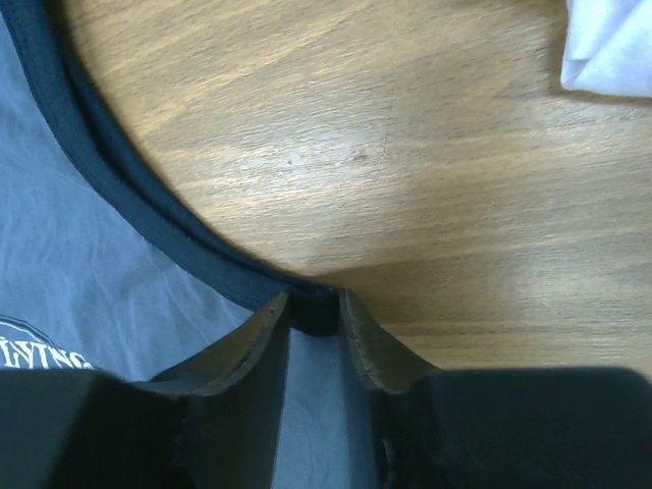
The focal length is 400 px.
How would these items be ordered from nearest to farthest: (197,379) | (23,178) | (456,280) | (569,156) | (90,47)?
(197,379), (569,156), (456,280), (90,47), (23,178)

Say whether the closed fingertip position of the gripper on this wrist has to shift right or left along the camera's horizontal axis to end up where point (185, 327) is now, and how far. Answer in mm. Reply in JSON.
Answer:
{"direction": "left", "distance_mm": 60}

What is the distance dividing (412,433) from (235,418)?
37 mm

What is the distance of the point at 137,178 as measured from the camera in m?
0.17

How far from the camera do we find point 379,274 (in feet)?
0.47

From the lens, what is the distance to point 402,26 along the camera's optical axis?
12.0cm

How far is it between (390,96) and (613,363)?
11.0 centimetres

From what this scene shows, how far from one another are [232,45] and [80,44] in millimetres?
72

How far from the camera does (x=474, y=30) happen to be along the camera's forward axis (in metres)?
0.11

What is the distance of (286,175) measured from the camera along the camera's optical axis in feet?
0.48

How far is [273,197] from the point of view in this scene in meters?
0.15

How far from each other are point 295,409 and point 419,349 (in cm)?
6.2

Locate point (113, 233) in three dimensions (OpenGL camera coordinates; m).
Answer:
(-0.098, 0.006, -0.183)

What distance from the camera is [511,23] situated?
111mm

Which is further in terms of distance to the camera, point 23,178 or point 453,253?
point 23,178

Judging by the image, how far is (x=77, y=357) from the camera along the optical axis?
0.21 metres

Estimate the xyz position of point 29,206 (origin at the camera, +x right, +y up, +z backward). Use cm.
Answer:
(-14.8, 2.0, -19.8)

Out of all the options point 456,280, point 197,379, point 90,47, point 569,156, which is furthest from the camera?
point 90,47

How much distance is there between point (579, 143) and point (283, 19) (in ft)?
0.32

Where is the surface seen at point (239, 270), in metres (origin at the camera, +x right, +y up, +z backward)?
(-0.035, -0.009, -0.161)

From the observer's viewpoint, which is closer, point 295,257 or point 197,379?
point 197,379

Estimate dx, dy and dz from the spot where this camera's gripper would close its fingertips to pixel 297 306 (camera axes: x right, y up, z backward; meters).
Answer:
(-0.006, -0.003, -0.005)

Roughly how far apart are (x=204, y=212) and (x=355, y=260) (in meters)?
0.07

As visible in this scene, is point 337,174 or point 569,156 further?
point 337,174

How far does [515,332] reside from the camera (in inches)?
5.25

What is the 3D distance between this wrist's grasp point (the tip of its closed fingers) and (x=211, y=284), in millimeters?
48

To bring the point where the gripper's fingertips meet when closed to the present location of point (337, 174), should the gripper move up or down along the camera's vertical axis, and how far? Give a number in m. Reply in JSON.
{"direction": "up", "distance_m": 0.044}
